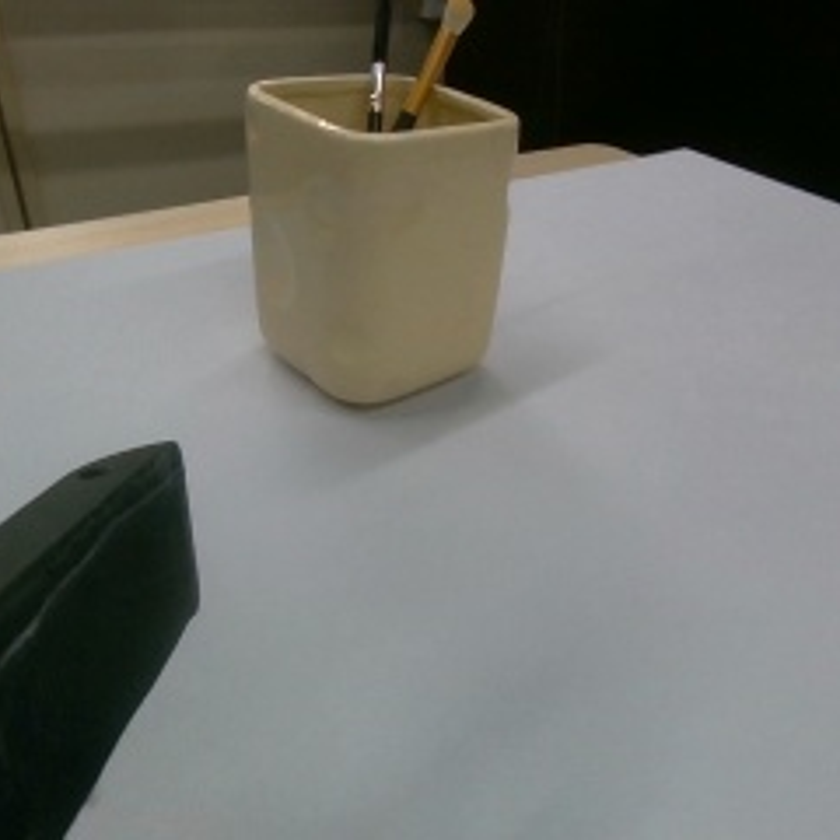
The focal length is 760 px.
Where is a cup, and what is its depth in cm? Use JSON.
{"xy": [376, 204], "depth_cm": 25.3}
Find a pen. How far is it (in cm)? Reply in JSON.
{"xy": [376, 96], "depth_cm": 31.0}
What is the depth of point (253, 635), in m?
0.21
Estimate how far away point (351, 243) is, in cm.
26.0
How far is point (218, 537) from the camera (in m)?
0.24
